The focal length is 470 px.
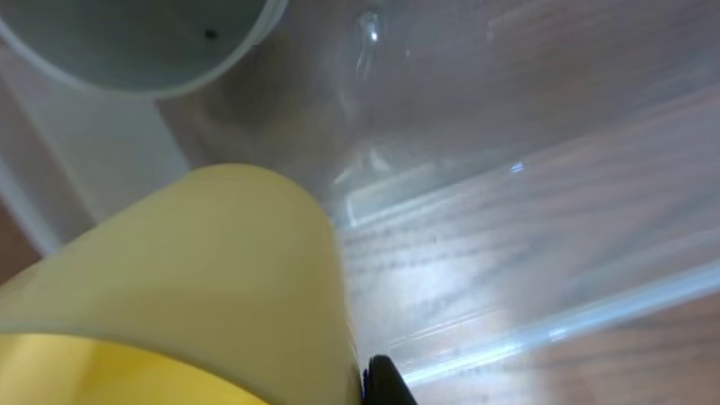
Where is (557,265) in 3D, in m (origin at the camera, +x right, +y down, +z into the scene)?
(0.095, 0.030, 0.228)

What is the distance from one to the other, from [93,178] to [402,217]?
0.478 feet

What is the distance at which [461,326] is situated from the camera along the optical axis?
24.0 centimetres

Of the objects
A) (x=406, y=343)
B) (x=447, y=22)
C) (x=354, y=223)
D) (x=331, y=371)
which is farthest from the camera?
(x=406, y=343)

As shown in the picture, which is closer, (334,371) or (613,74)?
(334,371)

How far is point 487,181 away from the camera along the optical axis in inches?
8.45

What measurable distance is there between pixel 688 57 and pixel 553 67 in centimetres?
5.5

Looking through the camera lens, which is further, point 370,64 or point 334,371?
point 370,64

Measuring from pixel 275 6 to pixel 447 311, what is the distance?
162 millimetres

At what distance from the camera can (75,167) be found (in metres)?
0.213

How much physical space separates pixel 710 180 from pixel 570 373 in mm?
117

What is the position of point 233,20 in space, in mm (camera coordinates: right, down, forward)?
(-52, -74, 191)

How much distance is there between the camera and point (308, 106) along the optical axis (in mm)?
203

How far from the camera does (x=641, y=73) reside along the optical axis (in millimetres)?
198

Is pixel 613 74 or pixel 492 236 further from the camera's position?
pixel 492 236

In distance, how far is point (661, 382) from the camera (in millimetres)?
251

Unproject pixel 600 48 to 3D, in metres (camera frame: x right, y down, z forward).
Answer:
(0.099, -0.063, 0.195)

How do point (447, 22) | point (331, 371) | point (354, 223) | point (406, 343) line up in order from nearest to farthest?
point (331, 371)
point (447, 22)
point (354, 223)
point (406, 343)

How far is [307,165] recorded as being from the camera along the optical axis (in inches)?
8.35

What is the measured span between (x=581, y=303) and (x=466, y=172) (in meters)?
0.092

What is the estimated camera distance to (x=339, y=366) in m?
0.085

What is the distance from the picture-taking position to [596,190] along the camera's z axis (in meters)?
0.216
